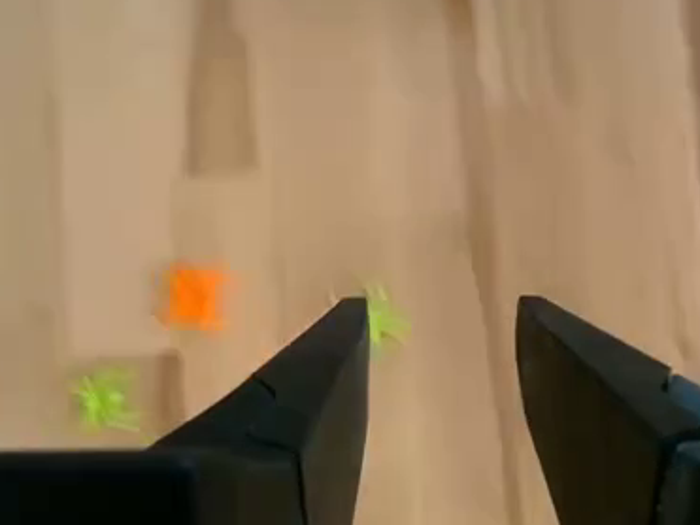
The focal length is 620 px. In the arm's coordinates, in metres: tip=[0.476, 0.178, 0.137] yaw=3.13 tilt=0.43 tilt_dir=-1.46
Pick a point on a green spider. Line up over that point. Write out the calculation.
Green spider: at (102, 388)
Going straight down, the gripper lands at: (437, 287)
Offset right in the picture ~ -0.137 m
Offset up in the picture ~ -0.043 m
Picture right, in the arm's axes = (cos(yaw), sin(yaw)) = (cos(3.13), sin(3.13)) = (-1.000, 0.012)
Picture up, in the arm's axes = (-sin(yaw), cos(yaw)) = (-0.012, -1.000)
Move = offset right * picture right + offset up * picture up = -0.137 * (-1.000, 0.012) + (-0.043) * (-0.012, -1.000) = (0.138, 0.041) m
Goal = tip + move = (0.476, 0.178) + (0.138, 0.041) = (0.614, 0.219) m
Length of the move = sqrt(0.138**2 + 0.041**2) = 0.144 m
Lined up to begin with (within 0.02 m)? 0.144 >= 0.02, so no
